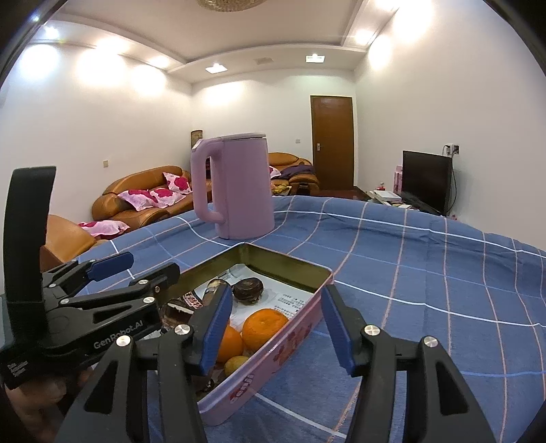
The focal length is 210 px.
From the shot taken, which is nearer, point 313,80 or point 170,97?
point 170,97

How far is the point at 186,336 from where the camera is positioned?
0.224ft

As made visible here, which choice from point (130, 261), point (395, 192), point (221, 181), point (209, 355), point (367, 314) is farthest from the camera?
point (395, 192)

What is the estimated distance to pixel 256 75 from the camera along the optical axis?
3.498 m

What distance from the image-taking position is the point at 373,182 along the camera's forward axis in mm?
3212

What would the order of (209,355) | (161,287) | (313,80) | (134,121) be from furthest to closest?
(313,80)
(134,121)
(161,287)
(209,355)

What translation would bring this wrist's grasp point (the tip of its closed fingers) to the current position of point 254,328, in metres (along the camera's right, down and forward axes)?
(-0.020, 0.046, 0.041)

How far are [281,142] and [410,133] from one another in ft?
9.004

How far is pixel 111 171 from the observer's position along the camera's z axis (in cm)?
208.6

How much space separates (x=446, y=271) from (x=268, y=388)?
322 millimetres

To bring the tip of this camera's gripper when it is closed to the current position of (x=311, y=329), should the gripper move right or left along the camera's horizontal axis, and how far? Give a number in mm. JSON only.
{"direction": "right", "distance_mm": 37}

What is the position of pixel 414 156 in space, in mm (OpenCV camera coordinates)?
(1268, -708, 1510)

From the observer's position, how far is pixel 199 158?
1.098 feet

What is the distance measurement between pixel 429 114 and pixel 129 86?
3.911 meters

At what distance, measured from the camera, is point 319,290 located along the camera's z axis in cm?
19.7

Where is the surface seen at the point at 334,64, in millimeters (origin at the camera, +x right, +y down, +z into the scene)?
(1185, -3430, 3065)

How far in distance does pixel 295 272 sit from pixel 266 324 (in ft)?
0.351

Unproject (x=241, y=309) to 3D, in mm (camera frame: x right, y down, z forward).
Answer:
(-40, 90, 239)

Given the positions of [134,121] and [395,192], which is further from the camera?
[134,121]

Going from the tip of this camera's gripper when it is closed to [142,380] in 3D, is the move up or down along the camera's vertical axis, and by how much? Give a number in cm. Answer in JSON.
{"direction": "down", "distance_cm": 1.8}

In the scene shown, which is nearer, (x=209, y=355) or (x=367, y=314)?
(x=209, y=355)

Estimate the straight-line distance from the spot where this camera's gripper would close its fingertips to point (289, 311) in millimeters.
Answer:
117

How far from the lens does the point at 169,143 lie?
130.67 inches

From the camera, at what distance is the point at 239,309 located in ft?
0.785

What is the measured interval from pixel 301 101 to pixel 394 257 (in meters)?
4.342

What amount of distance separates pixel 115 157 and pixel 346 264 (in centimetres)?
314.3

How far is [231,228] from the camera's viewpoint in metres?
0.425
